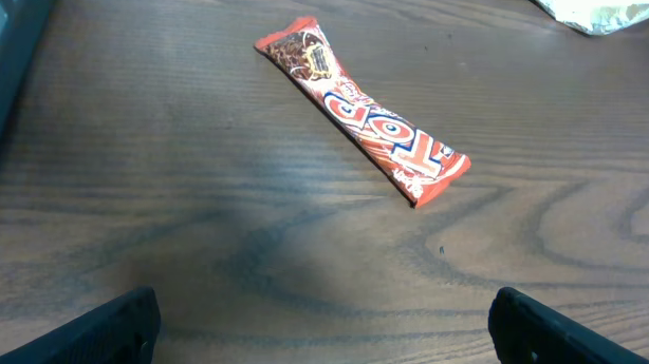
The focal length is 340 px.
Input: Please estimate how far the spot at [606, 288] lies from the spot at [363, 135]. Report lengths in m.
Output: 0.213 m
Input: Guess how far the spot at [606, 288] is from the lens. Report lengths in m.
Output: 0.251 m
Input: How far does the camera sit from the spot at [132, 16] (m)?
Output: 0.246 m
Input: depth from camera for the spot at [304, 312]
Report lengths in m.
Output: 0.190 m
